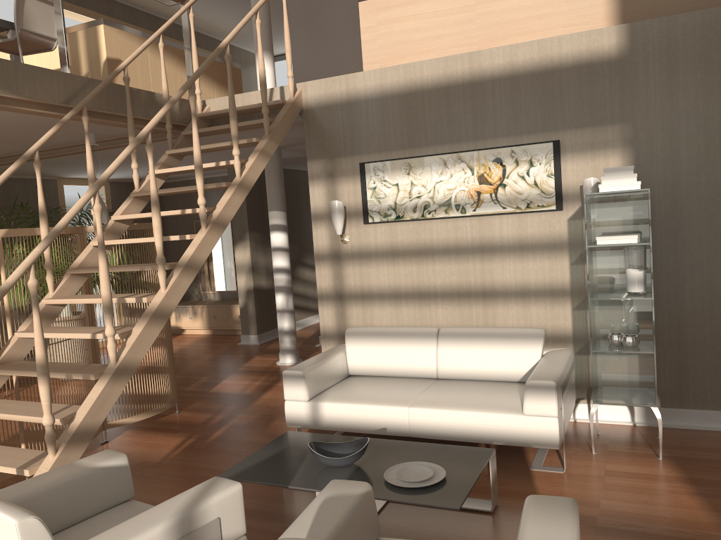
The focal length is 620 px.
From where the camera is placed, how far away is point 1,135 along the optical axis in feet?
17.4

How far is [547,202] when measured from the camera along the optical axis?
4411 mm

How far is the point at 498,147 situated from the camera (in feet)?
14.8

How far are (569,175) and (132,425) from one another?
3917 mm

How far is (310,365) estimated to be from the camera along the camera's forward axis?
426cm

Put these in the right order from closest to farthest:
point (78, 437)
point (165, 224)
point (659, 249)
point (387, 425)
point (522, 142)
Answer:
1. point (78, 437)
2. point (387, 425)
3. point (659, 249)
4. point (522, 142)
5. point (165, 224)

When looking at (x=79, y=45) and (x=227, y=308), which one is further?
(x=227, y=308)

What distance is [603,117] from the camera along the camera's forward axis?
4.22 metres

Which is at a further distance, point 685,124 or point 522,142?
point 522,142

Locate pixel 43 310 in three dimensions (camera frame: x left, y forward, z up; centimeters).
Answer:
(200, 393, -25)

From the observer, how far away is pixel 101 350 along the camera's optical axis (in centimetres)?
868

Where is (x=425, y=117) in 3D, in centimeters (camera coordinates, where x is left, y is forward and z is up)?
(-49, 473, 115)

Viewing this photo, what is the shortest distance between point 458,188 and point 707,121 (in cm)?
166

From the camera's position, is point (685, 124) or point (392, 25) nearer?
point (685, 124)

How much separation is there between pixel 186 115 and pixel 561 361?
371 cm

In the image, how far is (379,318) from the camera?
199 inches

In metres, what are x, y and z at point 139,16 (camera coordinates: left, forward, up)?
(3.45, 9.77, 3.97)

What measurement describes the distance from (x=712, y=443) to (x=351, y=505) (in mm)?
2842

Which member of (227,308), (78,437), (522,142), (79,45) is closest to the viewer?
(78,437)

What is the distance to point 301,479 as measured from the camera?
9.99 ft

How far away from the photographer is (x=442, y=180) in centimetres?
471

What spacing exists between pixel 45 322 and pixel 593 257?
11.6ft

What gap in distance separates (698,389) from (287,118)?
3.54 meters
